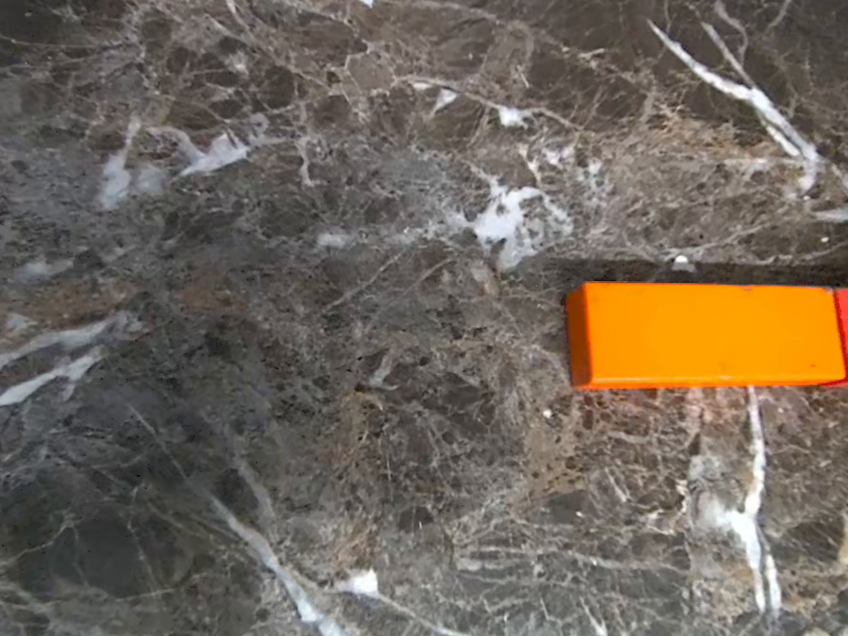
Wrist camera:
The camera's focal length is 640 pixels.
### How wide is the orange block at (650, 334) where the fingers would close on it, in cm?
3.0 centimetres

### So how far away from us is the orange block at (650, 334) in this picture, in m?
0.192 metres

